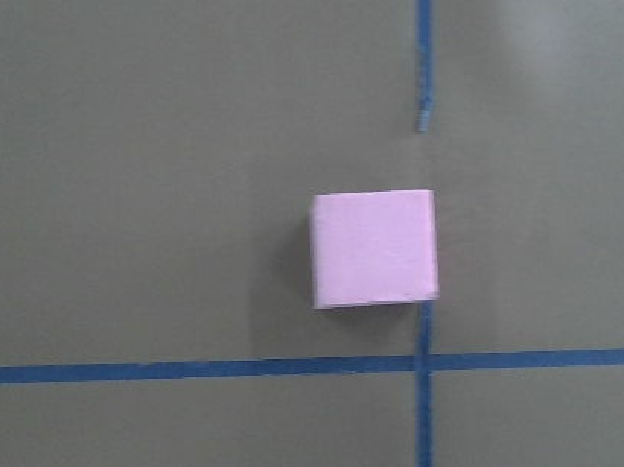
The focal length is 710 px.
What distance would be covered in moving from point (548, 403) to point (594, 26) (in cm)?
25.1

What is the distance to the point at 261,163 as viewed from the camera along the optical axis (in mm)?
439

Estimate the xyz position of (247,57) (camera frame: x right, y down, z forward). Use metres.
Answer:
(-0.040, -0.110, 0.448)

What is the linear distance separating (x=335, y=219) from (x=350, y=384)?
0.11 m

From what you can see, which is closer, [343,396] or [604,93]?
[343,396]

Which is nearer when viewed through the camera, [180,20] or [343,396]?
[343,396]

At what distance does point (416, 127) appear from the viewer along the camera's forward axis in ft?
1.47

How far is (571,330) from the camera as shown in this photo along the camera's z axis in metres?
0.43

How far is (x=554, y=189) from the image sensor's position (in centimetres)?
44.7

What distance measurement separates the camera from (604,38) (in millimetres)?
463

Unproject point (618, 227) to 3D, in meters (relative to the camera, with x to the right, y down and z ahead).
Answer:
(0.199, -0.004, 0.446)

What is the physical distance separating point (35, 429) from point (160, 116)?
19.6 centimetres

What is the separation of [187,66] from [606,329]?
12.20 inches

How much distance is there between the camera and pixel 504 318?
434 mm

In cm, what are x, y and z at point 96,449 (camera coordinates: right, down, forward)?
(-12.3, 12.4, 41.1)

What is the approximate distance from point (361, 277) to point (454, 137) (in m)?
0.13

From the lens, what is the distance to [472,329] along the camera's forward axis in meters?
0.43

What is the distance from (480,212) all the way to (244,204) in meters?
0.15

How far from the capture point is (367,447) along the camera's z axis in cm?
41.8

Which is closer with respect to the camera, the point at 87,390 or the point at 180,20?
the point at 87,390

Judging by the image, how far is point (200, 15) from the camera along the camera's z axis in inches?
17.73
